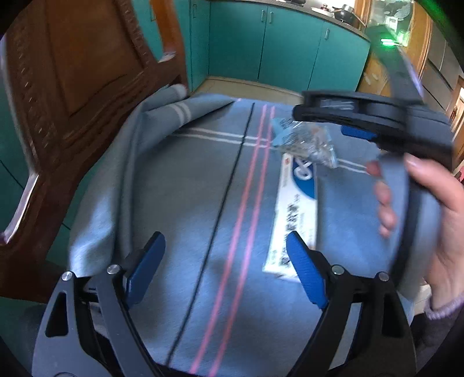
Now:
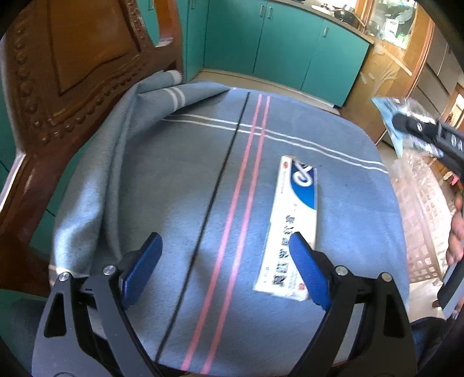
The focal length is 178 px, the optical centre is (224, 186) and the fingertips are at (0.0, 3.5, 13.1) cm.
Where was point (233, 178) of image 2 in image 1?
[240, 192]
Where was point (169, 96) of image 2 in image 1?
[175, 112]
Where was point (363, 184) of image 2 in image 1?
[365, 190]
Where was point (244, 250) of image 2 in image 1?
[251, 261]
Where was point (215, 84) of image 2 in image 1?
[220, 96]
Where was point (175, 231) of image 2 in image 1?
[185, 245]
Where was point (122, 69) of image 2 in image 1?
[128, 87]
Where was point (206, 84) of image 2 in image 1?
[210, 96]
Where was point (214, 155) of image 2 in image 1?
[221, 170]
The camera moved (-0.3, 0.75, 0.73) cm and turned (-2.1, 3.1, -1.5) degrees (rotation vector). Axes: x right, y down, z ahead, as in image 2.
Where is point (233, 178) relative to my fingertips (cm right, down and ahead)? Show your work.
Same point in image 1: (240, 192)
Lens distortion: small
Without the rotation = (240, 192) rotated by (2.1, -3.1, 1.5) degrees = (230, 186)
Parallax in y = 186 - 178 = 8 px, too small to triangulate
Estimated depth ≈ 18.2 cm
Right of the camera = (x - centre x) · depth / focal length = (233 - 224) · 18.2 / 178 = 0.9 cm
Down from the camera = (y - centre y) · depth / focal length = (178 - 186) · 18.2 / 178 = -0.8 cm
Offset = (right, down, depth) - fingertips = (0.9, -0.8, 18.2) - (0.0, 3.5, 13.1) = (0.9, -4.3, 5.1) cm
Between the fingers? no
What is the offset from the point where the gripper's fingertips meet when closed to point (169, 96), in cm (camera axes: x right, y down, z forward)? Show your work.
Same point in image 1: (175, 112)
Lens distortion: too large to triangulate
Estimated depth ≈ 18.7 cm
Right of the camera ≈ -6.6 cm
Down from the camera ≈ -10.8 cm
Offset = (right, down, depth) - fingertips = (-6.6, -10.8, 18.7) - (0.0, 3.5, 13.1) = (-6.6, -14.3, 5.6) cm
Between the fingers? no
